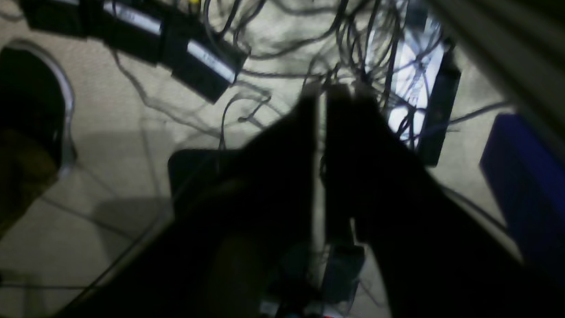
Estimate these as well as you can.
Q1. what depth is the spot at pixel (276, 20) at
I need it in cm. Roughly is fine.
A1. Approximately 64 centimetres.

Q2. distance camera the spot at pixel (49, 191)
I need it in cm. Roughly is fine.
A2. Approximately 95 centimetres.

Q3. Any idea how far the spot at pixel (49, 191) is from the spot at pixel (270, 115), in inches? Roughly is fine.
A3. Approximately 22 inches.

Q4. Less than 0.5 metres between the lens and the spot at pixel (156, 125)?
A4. No.

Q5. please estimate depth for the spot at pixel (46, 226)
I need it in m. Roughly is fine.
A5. Approximately 1.02 metres.

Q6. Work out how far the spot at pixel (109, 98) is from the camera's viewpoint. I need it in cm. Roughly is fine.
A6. Approximately 78 centimetres.

